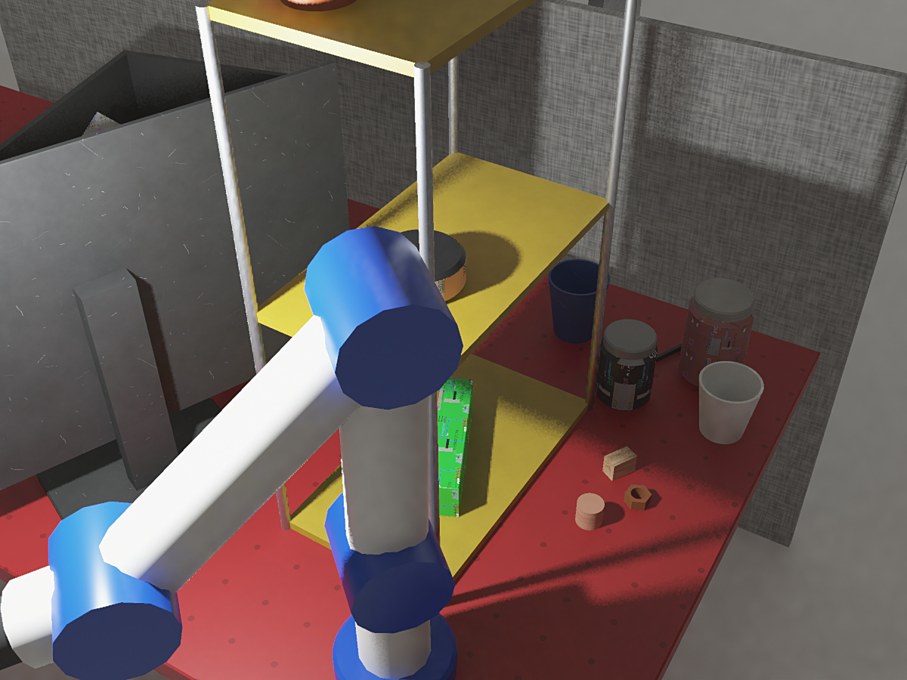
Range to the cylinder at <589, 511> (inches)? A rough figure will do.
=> 45 inches
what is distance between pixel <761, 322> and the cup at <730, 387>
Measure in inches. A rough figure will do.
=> 20 inches
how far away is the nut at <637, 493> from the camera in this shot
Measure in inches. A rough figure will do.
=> 47 inches
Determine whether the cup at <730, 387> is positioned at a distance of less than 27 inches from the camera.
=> nope
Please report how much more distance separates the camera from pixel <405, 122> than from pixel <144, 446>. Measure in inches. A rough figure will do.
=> 29 inches
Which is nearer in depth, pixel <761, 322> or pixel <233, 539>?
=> pixel <233, 539>
